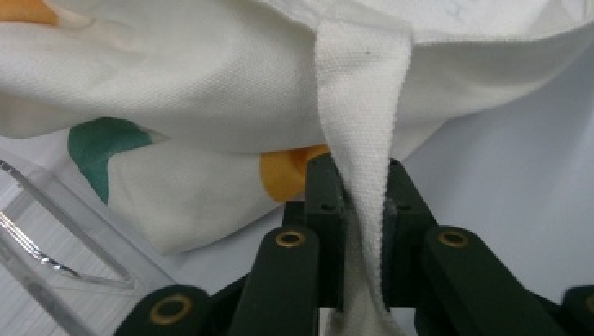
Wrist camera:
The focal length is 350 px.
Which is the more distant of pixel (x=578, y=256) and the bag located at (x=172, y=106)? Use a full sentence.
Of pixel (x=578, y=256) and the bag located at (x=172, y=106), the one with the larger depth is pixel (x=578, y=256).
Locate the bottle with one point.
This image doesn't seem to have a bottle in it.
